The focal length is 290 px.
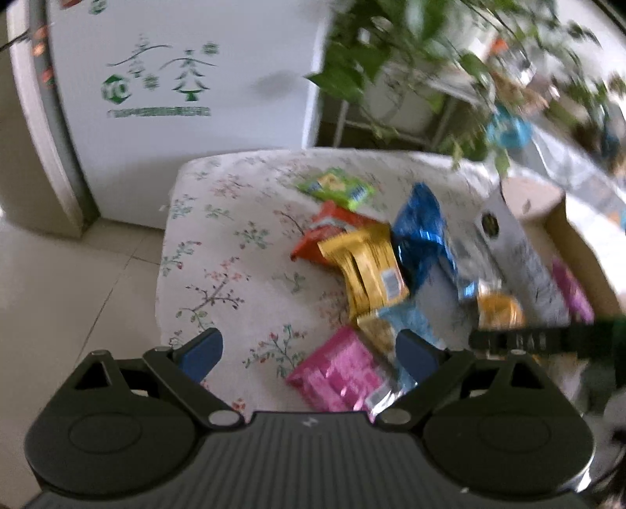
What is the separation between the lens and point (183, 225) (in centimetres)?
30.4

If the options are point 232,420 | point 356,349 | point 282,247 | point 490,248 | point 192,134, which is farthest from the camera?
point 192,134

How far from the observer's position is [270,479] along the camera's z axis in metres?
0.041

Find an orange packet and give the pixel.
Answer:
(332, 231)

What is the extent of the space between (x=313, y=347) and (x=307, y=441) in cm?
18.5

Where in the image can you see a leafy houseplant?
[391,47]

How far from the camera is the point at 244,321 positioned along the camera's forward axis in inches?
9.47

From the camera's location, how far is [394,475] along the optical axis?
0.041 m

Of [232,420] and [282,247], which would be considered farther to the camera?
[282,247]

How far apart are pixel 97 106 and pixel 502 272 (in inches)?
28.01

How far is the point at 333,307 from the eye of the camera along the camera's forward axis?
26.0 cm

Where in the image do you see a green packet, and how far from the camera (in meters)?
[336,188], 0.360 meters

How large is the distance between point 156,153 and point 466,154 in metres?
0.556

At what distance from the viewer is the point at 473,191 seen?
0.447 metres

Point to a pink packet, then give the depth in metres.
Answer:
(336, 376), 0.207 metres

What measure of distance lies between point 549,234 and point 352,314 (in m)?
0.423

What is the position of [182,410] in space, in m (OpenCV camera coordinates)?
(-0.033, 0.039, 0.064)

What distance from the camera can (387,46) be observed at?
374 mm

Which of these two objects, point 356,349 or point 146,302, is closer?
point 356,349

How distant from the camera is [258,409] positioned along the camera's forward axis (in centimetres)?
19.4

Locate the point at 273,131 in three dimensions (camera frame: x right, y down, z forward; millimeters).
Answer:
(-55, -200, 411)
